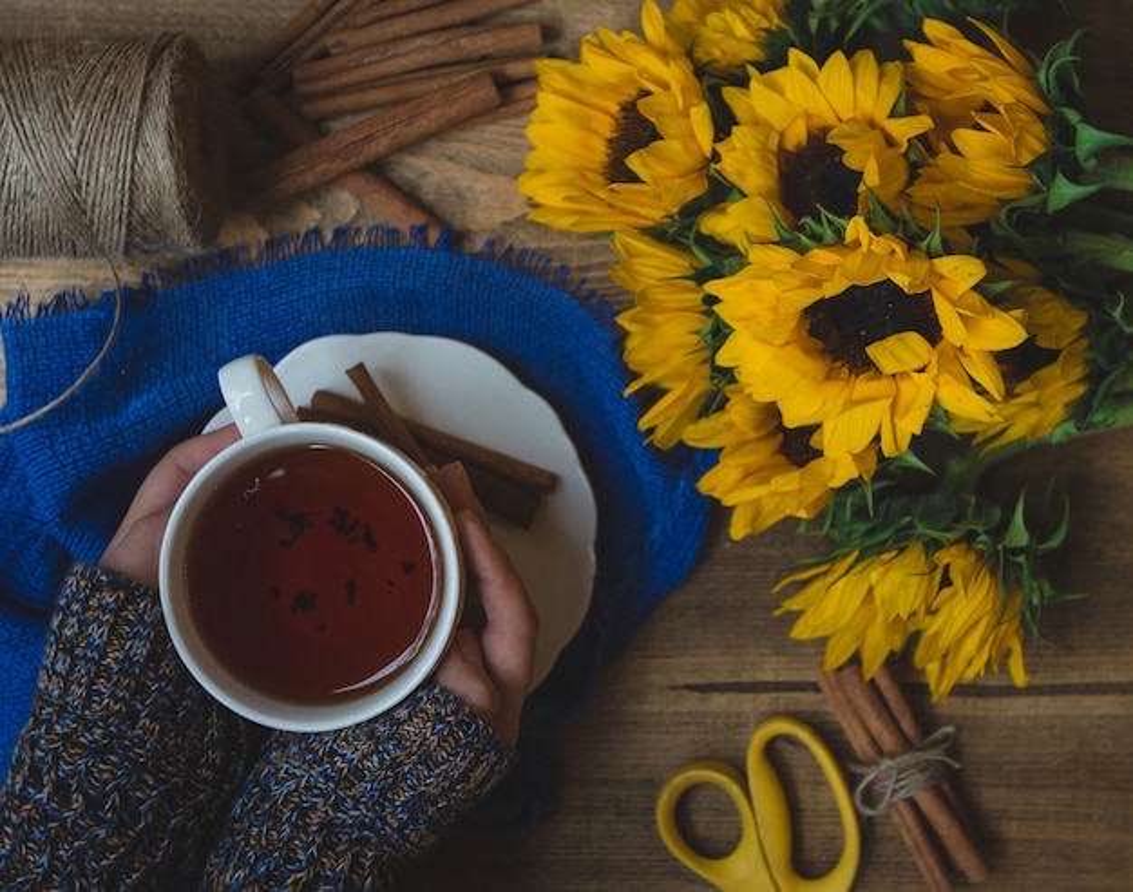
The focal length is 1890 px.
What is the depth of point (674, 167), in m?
0.625
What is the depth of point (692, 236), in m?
0.629
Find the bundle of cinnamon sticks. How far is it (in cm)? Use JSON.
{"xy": [438, 447], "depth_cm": 71.0}
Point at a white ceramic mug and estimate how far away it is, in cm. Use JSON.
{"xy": [301, 583], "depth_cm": 66.0}
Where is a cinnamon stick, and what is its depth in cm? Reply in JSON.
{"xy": [415, 56], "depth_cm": 72.5}
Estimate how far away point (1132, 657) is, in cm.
73.6
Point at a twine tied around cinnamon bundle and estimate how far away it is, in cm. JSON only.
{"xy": [904, 773], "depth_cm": 72.1}
